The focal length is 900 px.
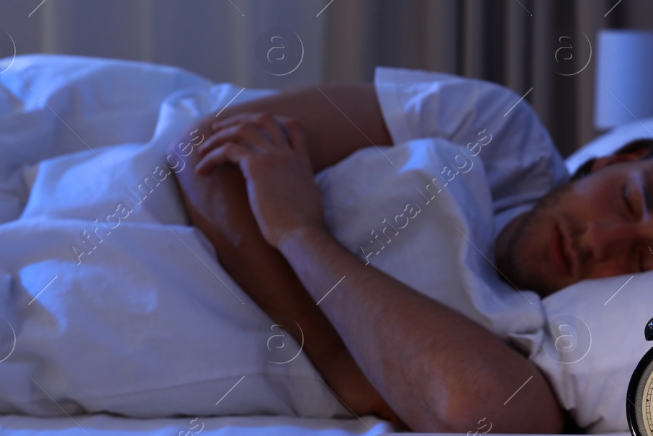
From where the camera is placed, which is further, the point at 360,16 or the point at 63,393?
the point at 360,16

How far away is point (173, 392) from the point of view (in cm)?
114

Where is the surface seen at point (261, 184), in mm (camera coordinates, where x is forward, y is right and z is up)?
(1246, -88, 46)

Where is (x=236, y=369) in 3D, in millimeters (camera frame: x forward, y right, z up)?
(1149, -111, -189)

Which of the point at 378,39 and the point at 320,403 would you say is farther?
the point at 378,39

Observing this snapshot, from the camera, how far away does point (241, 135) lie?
1.32m

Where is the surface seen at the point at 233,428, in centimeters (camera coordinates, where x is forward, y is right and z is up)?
(109, -11, -25)

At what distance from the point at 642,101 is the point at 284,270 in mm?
1414

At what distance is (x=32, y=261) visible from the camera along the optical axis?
125 cm

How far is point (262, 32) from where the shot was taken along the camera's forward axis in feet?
9.91

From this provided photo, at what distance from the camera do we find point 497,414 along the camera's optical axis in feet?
3.01

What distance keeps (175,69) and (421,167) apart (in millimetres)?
668

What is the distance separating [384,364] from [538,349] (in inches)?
7.8

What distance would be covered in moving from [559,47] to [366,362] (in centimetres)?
197

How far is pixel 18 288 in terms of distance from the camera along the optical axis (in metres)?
1.22

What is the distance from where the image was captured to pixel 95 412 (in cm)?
116

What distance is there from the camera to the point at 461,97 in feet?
4.99

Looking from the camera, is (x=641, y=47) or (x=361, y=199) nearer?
(x=361, y=199)

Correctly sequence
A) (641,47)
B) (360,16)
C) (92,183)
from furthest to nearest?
1. (360,16)
2. (641,47)
3. (92,183)

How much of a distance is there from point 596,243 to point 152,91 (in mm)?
859

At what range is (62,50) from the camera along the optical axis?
9.85ft

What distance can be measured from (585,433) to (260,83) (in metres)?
2.13

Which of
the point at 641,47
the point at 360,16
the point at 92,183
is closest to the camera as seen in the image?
the point at 92,183
